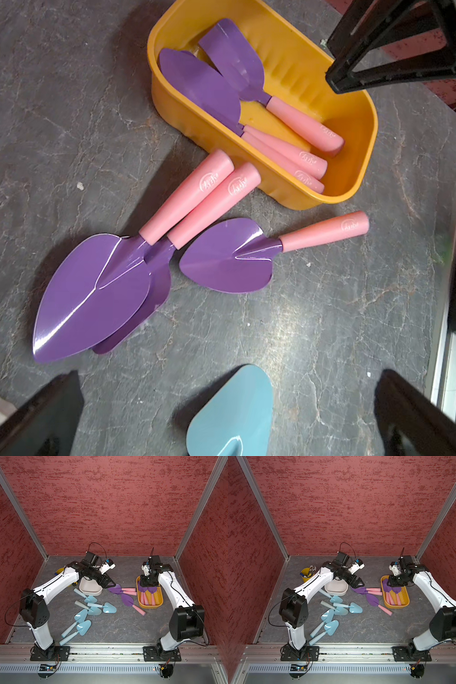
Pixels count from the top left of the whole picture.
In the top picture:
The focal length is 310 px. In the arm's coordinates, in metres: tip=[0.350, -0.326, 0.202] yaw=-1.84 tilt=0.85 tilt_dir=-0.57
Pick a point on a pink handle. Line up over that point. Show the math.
Pink handle: at (185, 195)
Going straight down, the gripper lands at: (155, 348)
Offset right in the image ≈ 0.013 m
Offset up in the image ≈ 0.120 m
Image right, in the arm's axes = (cos(yaw), sin(yaw)) = (cos(-1.84), sin(-1.84)) = (-0.266, -0.964)
Image up, in the arm's axes = (-sin(yaw), cos(yaw)) = (0.964, -0.266)
Move = offset right × image right + offset up × image up = 0.013 × (-0.266, -0.964) + 0.120 × (0.964, -0.266) = (0.112, -0.044) m
Goal = tip + move = (0.350, -0.326) + (0.112, -0.044) = (0.462, -0.370) m
Distance to move = √(0.112² + (-0.044)²) = 0.120 m
Lined up before the move (within 0.02 m)? 0.120 ≥ 0.02, so no
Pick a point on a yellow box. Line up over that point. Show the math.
Yellow box: at (167, 105)
Going straight down, the gripper lands at: (155, 348)
Offset right in the image ≈ -0.009 m, after correcting for the viewing angle (in raw pixels, the point is right of the landing spot)
Offset up in the image ≈ 0.204 m
Image right, in the arm's axes = (cos(yaw), sin(yaw)) = (cos(-1.84), sin(-1.84)) = (-0.266, -0.964)
Image up, in the arm's axes = (-sin(yaw), cos(yaw)) = (0.964, -0.266)
Move = offset right × image right + offset up × image up = -0.009 × (-0.266, -0.964) + 0.204 × (0.964, -0.266) = (0.199, -0.046) m
Goal = tip + move = (0.350, -0.326) + (0.199, -0.046) = (0.549, -0.372) m
Distance to move = √(0.199² + (-0.046)²) = 0.204 m
Lined up before the move (within 0.02 m)? 0.204 ≥ 0.02, so no
